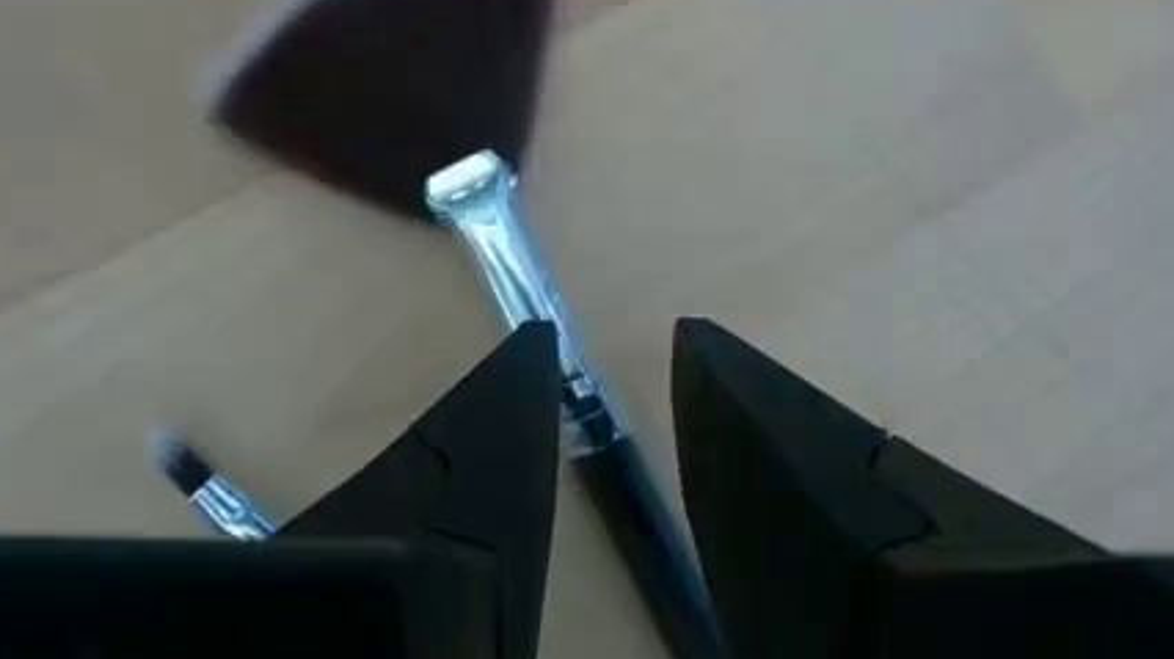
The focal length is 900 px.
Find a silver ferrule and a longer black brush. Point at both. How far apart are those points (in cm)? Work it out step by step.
Silver ferrule: at (469, 191), depth ≈ 11.8 cm
Longer black brush: at (381, 81), depth ≈ 12.0 cm
Difference in the image plane ≈ 1.9 cm
Depth difference = 12.0 − 11.8 = 0.2 cm
Straight-line distance = √(difference in the image plane² + depth difference²) = √(1.9² + 0.2²) = 1.9 cm
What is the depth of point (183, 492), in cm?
10.9
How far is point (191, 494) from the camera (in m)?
0.109
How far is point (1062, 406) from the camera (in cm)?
12.5
